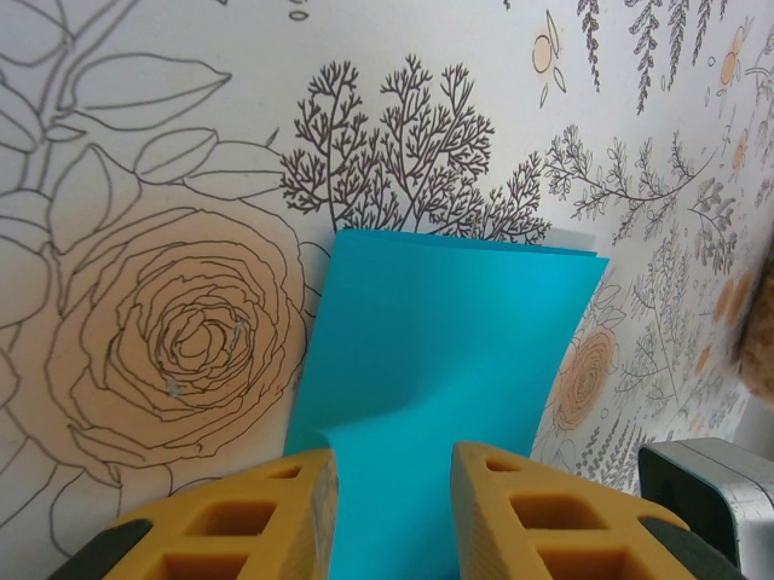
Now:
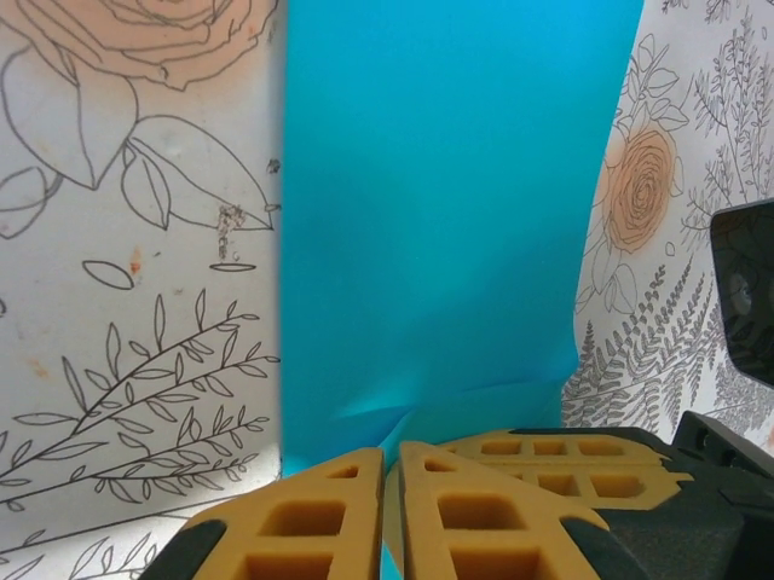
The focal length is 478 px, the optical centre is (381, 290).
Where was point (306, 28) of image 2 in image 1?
[326, 367]
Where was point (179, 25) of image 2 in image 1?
[218, 405]
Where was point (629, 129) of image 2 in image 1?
[580, 339]
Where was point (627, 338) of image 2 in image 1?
hidden
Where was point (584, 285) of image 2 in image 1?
hidden
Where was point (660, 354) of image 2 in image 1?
hidden
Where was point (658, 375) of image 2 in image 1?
hidden
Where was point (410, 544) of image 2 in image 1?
on the gripper
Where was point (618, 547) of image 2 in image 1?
on the gripper
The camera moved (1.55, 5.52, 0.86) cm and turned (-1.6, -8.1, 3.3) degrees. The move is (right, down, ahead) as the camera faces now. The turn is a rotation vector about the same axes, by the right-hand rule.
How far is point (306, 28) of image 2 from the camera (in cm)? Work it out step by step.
Same point in image 1: (326, 367)
Lens distortion: small
Corrected for the turn = (326, 367) rotated by (1.6, 8.1, -3.3) degrees = (398, 354)
Parallax in y = 354 - 28 = 326 px
Pixels from centre = 354 - 290 = 64 px
Depth = (focal length · move down - pixels from centre · move ahead) / parallax = (478 · 5.52 - 64 · 0.86) / 326 = (2638.56 - 55.04) / 326 = 2583.52 / 326 = 7.9 cm
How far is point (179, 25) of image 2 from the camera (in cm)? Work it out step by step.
Same point in image 1: (218, 405)
Lens distortion: small
Corrected for the turn = (218, 405) rotated by (1.6, 8.1, -3.3) degrees = (297, 394)
Parallax in y = 394 - 25 = 369 px
Pixels from centre = 394 - 290 = 104 px
Depth = (focal length · move down - pixels from centre · move ahead) / parallax = (478 · 5.52 - 104 · 0.86) / 369 = (2638.56 - 89.44) / 369 = 2549.12 / 369 = 6.9 cm
